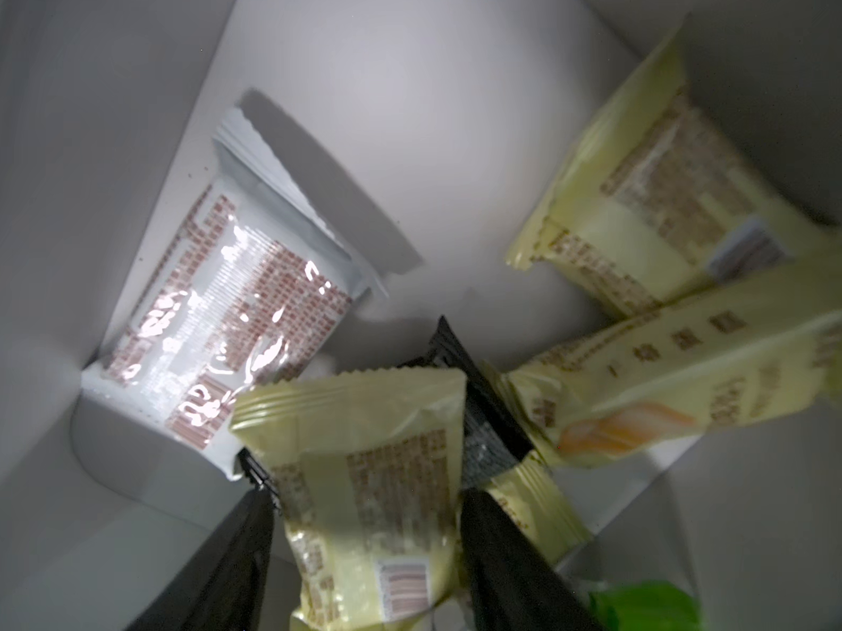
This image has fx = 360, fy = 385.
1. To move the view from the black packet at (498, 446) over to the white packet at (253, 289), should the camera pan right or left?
Left
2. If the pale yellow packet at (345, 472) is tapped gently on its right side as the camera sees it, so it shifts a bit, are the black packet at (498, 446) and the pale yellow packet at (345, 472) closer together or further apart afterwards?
Further apart
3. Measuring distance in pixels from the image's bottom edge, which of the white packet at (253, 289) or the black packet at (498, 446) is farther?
The white packet
